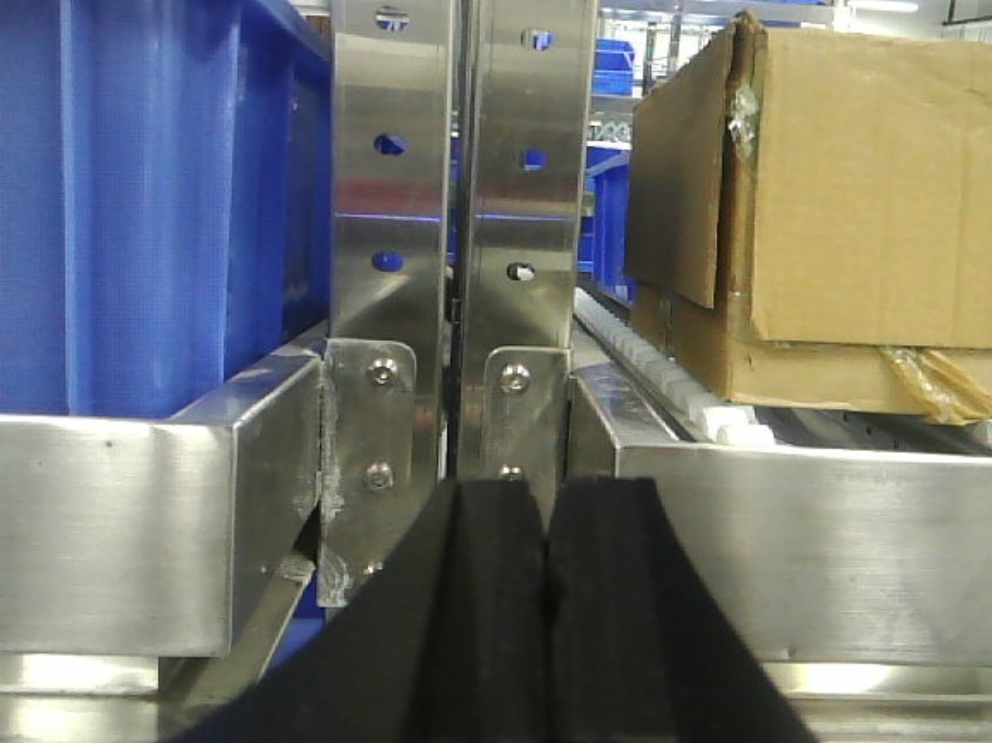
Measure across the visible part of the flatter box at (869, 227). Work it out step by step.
Real size: about 18.3 cm
Edge pixels: (857, 408), (883, 39)
Apparent size = sqrt((883 - 857)^2 + (408 - 39)^2) = 370 px
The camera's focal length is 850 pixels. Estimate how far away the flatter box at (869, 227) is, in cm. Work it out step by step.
Depth = focal length * real size / apparent size = 850 * 18.3 / 370 = 42.0 cm
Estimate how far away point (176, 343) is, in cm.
29.0
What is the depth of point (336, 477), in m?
0.37
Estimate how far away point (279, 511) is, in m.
0.30
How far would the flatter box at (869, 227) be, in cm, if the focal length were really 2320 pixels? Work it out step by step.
Depth = focal length * real size / apparent size = 2320 * 18.3 / 370 = 114.7 cm
